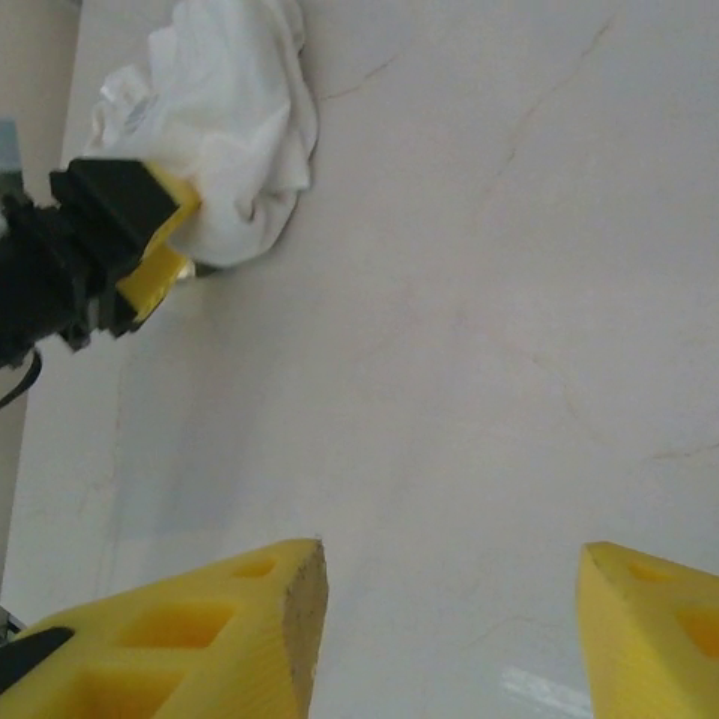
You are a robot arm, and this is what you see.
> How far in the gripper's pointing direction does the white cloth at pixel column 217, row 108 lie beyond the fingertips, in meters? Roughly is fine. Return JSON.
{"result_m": 0.31}
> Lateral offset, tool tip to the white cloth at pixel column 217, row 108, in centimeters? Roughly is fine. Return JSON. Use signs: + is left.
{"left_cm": 14}
